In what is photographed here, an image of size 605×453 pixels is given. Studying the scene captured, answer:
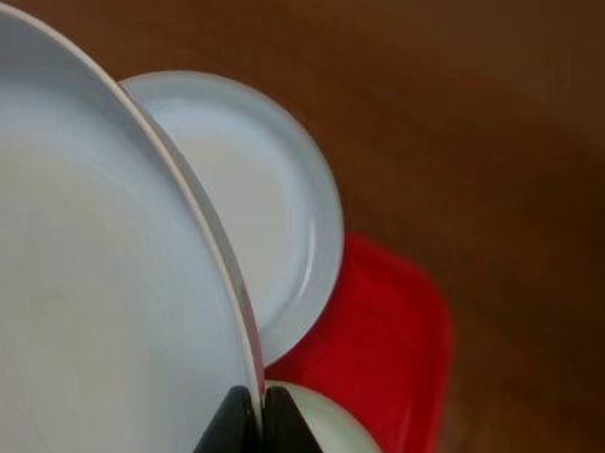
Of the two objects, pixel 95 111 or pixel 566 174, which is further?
pixel 566 174

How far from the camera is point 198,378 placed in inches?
4.11

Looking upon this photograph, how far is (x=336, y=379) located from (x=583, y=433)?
0.213 meters

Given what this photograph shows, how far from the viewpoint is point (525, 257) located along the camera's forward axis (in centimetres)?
41.1

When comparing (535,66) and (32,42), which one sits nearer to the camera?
(32,42)

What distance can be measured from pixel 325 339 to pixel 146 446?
206 millimetres

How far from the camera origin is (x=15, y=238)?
112mm

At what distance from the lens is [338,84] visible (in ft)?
1.280

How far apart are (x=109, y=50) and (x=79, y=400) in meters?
0.274

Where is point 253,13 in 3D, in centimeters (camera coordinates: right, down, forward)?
(-4.0, -17.1, 37.9)

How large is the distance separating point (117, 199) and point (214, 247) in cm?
2.7

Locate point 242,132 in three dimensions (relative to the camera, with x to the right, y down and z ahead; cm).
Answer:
(-3.9, -6.0, 29.9)

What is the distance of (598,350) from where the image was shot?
0.410m

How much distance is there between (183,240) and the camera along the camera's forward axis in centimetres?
10.0

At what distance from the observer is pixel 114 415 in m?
0.113

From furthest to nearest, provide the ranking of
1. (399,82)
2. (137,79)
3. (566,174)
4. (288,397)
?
(566,174), (399,82), (137,79), (288,397)

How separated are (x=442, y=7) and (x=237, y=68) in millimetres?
191

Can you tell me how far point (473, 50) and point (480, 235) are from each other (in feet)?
0.573

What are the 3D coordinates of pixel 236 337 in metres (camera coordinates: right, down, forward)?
(-0.014, 0.024, 0.099)

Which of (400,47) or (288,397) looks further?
(400,47)

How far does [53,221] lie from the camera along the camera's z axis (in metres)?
0.109

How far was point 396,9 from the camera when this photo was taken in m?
0.428

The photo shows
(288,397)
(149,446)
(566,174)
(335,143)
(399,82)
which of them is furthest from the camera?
(566,174)
